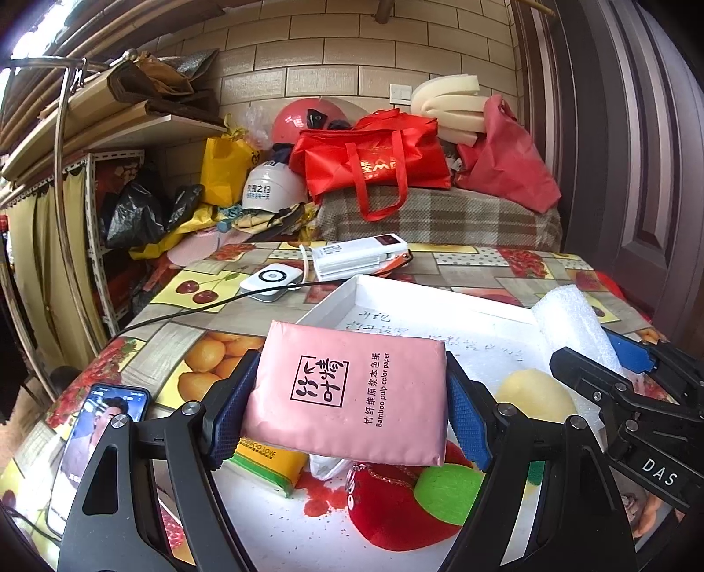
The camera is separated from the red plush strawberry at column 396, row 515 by 3.4 in.
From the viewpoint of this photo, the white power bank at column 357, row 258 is 16.0 in away.
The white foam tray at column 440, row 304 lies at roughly 11.7 in from the camera.
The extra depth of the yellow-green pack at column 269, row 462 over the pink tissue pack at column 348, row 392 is 1.4 in.
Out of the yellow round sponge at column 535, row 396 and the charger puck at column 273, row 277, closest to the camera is the yellow round sponge.
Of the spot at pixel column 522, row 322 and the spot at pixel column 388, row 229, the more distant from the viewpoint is the spot at pixel column 388, row 229.
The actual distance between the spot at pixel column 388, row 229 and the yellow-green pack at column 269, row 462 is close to 25.2 in.
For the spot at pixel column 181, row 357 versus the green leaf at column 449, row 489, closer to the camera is the green leaf at column 449, row 489.
